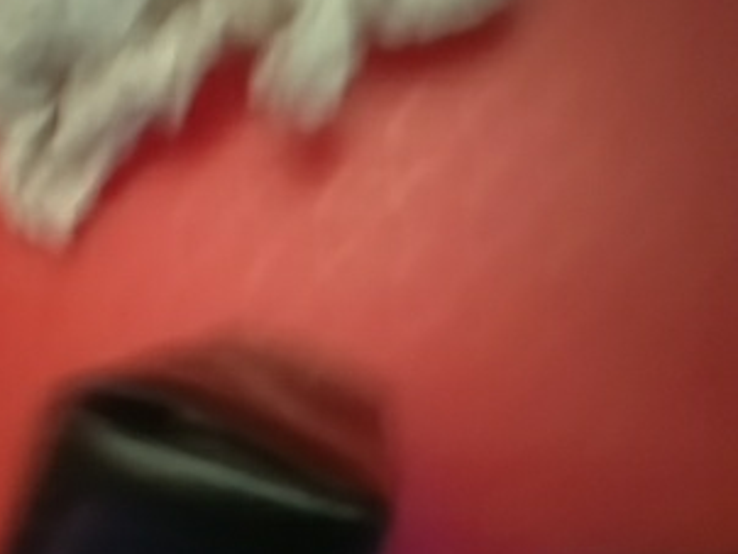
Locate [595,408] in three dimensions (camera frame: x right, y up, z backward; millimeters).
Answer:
(26, -15, -96)

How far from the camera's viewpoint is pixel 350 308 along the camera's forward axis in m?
0.096

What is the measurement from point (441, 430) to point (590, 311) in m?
0.022

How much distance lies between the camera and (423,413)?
9.5 centimetres

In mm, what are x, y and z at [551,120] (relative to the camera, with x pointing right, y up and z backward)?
(20, 18, -99)

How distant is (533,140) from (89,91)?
50 millimetres

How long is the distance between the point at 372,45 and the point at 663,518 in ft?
0.210

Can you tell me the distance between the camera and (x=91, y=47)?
0.087 meters

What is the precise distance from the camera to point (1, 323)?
0.308 feet

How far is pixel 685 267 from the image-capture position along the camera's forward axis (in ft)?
0.322

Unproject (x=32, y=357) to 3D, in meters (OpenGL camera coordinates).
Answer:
(-0.041, -0.009, -0.094)

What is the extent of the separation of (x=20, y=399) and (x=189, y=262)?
27 millimetres

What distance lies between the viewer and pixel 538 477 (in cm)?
9.5

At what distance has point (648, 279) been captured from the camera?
9.8 cm

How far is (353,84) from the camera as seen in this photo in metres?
0.098

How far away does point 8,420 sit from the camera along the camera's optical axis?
0.304 ft
